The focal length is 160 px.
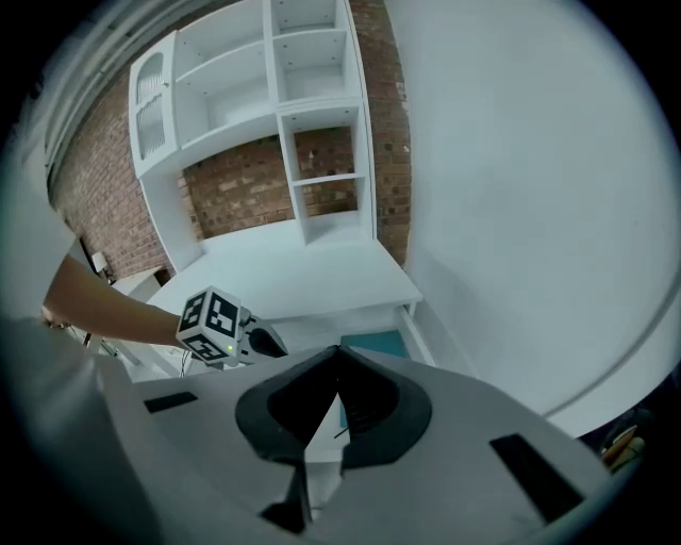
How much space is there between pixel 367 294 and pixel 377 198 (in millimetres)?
670

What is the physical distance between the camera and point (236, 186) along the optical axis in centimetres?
73.4

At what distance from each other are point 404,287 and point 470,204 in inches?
16.39

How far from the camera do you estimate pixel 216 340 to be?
0.15 m

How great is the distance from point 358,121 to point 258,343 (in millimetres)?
702

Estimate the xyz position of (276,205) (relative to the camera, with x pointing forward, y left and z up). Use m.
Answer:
(0.815, 0.340, 0.338)

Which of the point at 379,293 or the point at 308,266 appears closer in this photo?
the point at 379,293

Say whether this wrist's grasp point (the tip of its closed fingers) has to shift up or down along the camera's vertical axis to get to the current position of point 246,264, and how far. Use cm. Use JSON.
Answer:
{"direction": "up", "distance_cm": 6.6}

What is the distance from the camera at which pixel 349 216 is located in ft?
2.60

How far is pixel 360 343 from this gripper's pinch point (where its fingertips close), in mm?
321

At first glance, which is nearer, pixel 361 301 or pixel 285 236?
pixel 361 301

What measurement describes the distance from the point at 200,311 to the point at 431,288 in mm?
947

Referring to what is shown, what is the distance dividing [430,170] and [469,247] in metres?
0.40

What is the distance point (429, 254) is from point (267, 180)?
3.080 ft

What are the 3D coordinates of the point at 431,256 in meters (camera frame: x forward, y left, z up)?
(0.767, -0.486, 0.061)

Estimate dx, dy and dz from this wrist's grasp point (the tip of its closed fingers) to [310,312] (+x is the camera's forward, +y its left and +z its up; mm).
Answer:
(235, 54, -45)

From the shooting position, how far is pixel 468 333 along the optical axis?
21.07 inches

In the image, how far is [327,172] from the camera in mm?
749

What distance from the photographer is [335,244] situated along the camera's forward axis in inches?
24.09

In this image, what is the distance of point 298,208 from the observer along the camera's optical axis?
559mm

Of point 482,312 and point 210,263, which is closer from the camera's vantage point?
point 482,312

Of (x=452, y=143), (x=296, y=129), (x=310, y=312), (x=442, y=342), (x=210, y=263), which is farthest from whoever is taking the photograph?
(x=442, y=342)

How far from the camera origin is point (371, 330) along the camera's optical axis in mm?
419

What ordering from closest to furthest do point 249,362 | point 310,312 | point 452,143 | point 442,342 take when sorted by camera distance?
point 249,362, point 310,312, point 452,143, point 442,342

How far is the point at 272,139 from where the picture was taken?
0.64 metres

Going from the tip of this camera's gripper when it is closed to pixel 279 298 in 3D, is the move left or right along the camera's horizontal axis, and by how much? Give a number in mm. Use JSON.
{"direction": "left", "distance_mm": 143}

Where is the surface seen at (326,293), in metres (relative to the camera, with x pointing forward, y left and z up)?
(0.389, 0.030, -0.063)
